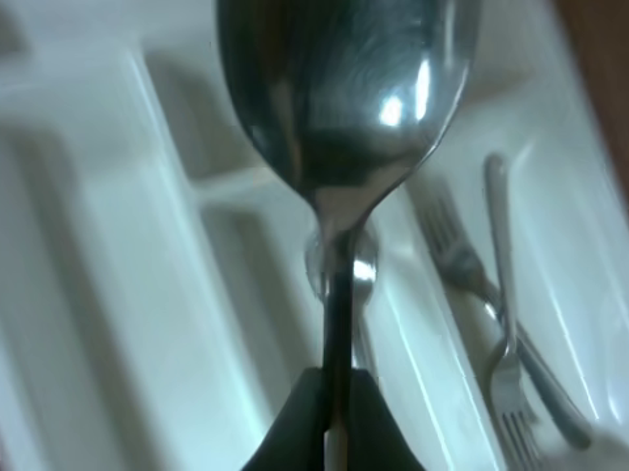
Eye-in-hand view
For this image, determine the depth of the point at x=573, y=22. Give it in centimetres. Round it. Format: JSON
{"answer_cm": 29}
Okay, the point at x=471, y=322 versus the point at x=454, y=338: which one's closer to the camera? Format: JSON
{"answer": "point at x=454, y=338"}
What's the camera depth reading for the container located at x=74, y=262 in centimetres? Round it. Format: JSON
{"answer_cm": 24}
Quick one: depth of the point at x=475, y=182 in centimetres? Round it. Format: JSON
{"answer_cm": 27}
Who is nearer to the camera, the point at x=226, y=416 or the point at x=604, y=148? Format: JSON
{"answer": "point at x=226, y=416"}
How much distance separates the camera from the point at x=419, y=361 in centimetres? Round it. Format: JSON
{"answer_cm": 25}
